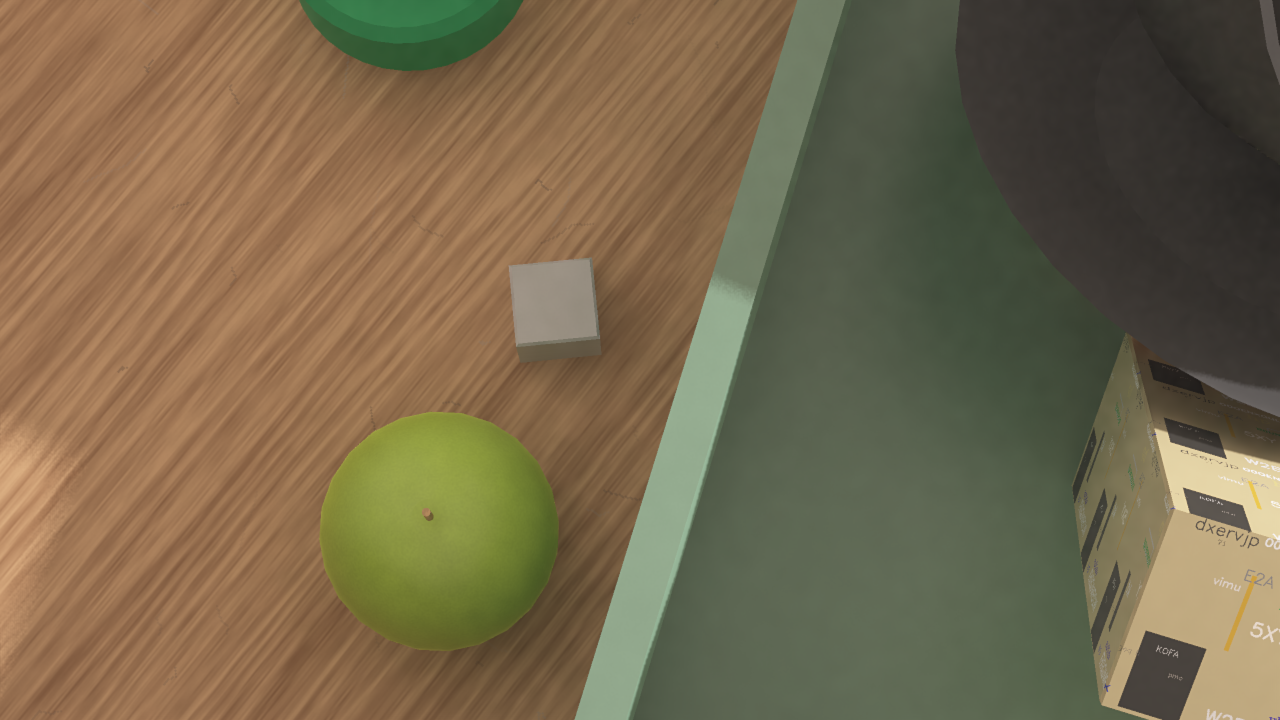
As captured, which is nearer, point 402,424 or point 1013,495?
point 402,424

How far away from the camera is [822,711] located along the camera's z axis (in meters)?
0.689

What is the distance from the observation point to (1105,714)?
689mm

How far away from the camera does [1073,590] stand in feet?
2.286

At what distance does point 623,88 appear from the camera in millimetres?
734

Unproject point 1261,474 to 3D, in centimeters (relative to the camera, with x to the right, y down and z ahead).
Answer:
(16.5, 3.0, 57.8)

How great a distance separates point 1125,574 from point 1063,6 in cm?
19.0

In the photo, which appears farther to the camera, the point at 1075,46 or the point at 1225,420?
the point at 1075,46

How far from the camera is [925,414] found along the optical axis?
70.8 centimetres

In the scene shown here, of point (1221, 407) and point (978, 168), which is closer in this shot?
point (1221, 407)

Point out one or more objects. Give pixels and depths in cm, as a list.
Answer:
- cube [555, 310]: 69.1 cm

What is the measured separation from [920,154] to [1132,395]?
0.423ft

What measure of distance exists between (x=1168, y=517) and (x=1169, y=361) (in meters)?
0.063

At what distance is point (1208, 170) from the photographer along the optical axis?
0.645 metres

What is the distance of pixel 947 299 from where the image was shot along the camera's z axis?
0.716m

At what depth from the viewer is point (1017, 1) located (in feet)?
2.142

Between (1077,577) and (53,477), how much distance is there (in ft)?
1.094

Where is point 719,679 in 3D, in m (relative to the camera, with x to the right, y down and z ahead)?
(0.025, 0.102, 0.691)
